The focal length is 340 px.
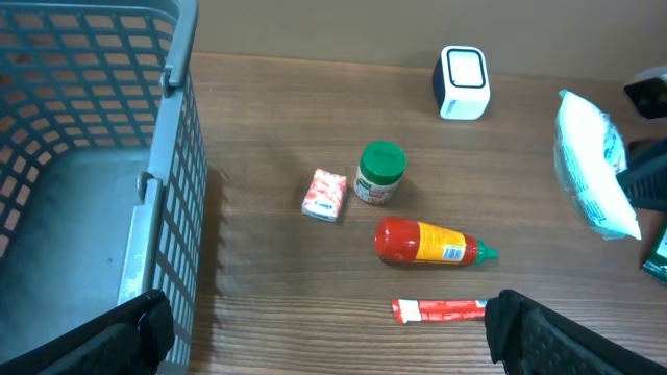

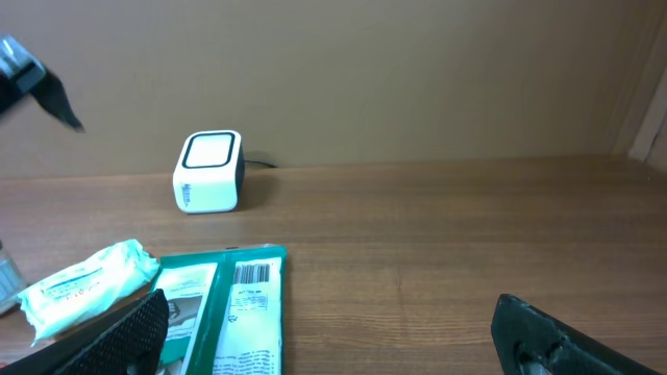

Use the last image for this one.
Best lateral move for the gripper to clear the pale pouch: right.
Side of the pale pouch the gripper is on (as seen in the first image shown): left
